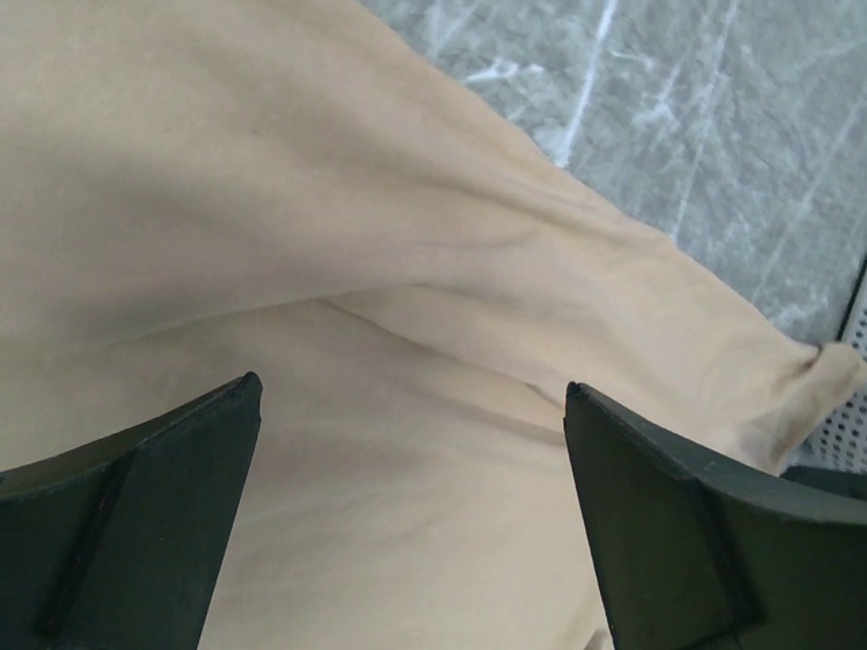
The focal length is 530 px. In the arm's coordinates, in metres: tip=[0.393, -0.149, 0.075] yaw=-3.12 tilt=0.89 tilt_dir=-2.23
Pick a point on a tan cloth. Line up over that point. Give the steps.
Tan cloth: at (245, 186)
Going straight down, the gripper lands at: (317, 345)
Error right in the picture ≈ -0.023 m
Error up in the picture ≈ 0.056 m
Picture right, in the arm's axes = (cos(yaw), sin(yaw)) = (cos(-3.12), sin(-3.12)) = (-1.000, -0.022)
Picture up, in the arm's axes = (-sin(yaw), cos(yaw)) = (0.022, -1.000)
Move = error right * picture right + error up * picture up = -0.023 * (-1.000, -0.022) + 0.056 * (0.022, -1.000) = (0.024, -0.055) m
Goal = tip + move = (0.393, -0.149) + (0.024, -0.055) = (0.417, -0.204) m
Distance to move = sqrt(0.024^2 + (-0.055)^2) = 0.060 m
Lined up before the move (within 0.02 m)? 0.060 >= 0.02, so no
